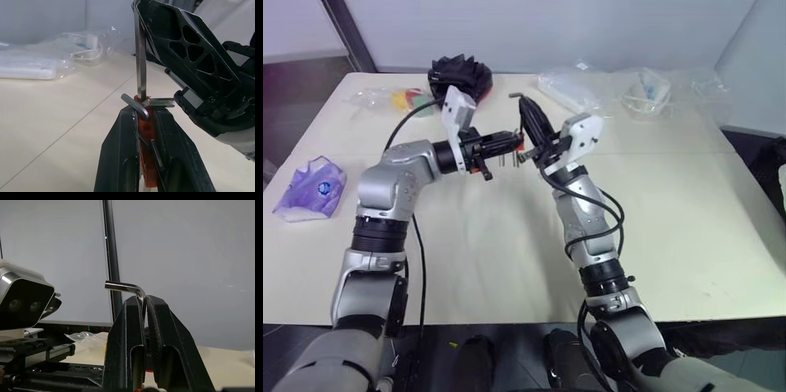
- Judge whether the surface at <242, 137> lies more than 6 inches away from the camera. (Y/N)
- N
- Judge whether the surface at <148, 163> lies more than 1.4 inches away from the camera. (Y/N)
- Y
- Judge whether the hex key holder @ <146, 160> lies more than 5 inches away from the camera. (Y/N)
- N
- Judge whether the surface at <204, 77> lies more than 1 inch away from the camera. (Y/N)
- Y
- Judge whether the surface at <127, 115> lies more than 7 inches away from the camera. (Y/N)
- N
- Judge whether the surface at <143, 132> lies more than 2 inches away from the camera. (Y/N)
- Y
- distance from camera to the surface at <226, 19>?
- 20.2 inches
